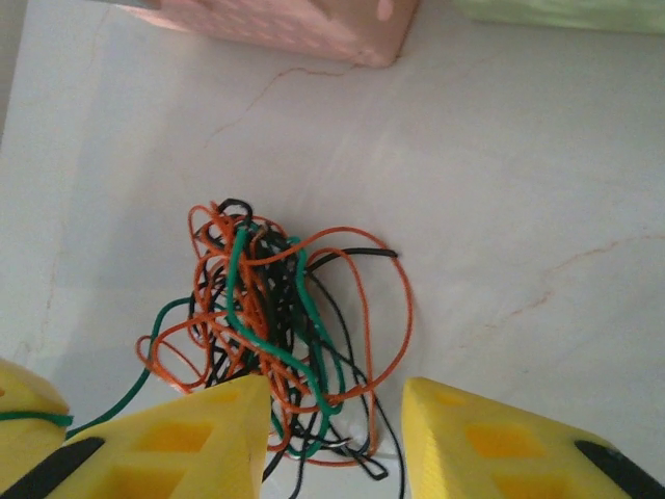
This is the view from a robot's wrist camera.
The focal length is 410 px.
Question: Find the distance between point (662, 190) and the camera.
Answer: approximately 114 mm

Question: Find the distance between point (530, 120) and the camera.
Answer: approximately 135 mm

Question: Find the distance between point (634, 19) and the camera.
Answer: approximately 110 mm

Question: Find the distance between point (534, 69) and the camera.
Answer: approximately 135 mm

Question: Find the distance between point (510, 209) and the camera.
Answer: approximately 137 mm

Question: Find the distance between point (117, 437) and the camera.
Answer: approximately 65 mm

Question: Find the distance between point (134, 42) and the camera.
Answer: approximately 291 mm

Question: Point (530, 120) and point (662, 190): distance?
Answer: approximately 43 mm

